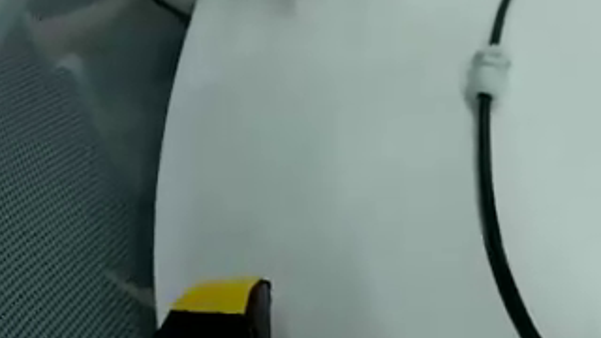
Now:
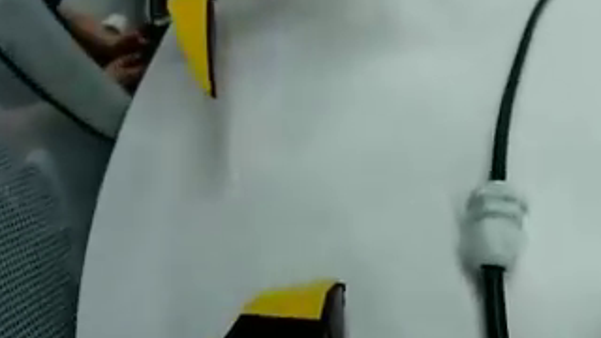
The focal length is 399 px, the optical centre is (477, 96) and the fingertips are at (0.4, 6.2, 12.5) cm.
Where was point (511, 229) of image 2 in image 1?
[498, 75]
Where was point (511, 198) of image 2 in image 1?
[501, 55]
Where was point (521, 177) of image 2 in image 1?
[509, 51]
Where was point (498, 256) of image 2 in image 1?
[489, 88]
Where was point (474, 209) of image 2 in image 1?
[475, 62]
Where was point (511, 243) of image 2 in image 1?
[498, 84]
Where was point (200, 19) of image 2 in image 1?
out of view
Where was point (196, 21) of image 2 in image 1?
out of view
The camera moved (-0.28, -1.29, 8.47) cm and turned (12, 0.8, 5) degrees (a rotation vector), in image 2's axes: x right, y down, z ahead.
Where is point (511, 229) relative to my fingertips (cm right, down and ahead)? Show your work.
Match in image 1: (498, 75)
Lens distortion: too large to triangulate
Depth by eye: about 13.8 cm
Right of the camera: about 1.2 cm
Down from the camera: about 4.8 cm
From the fingertips = (right, down, depth) - fingertips = (1.2, 4.8, 13.8) - (0.4, 6.2, 12.5) = (0.8, -1.4, 1.3) cm
Between the fingers? maybe
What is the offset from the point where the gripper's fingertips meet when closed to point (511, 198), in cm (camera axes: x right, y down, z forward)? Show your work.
Match in image 1: (501, 55)
Lens distortion: small
Corrected for the turn = (501, 55) rotated by (-12, -0.8, -5) degrees = (495, 137)
Shift in y = 137 - 198 = -61 px
Pixels from centre = 137 - 96 = 41 px
Depth = (focal length * move down - pixels from centre * move ahead) / shift = (399 * (-1.29) - 41 * 8.47) / (-61) = (-514.71 - 347.27) / (-61) = -861.98 / (-61) = 14.1 cm
Right of the camera = (x - centre x) * depth / focal length = (511 - 477) * 14.1 / 399 = 1.2 cm
Down from the camera = (y - centre y) * depth / focal length = (198 - 96) * 14.1 / 399 = 3.6 cm
From the fingertips = (right, down, depth) - fingertips = (1.2, 3.6, 14.1) - (0.4, 6.2, 12.5) = (0.8, -2.6, 1.6) cm
Between the fingers? no
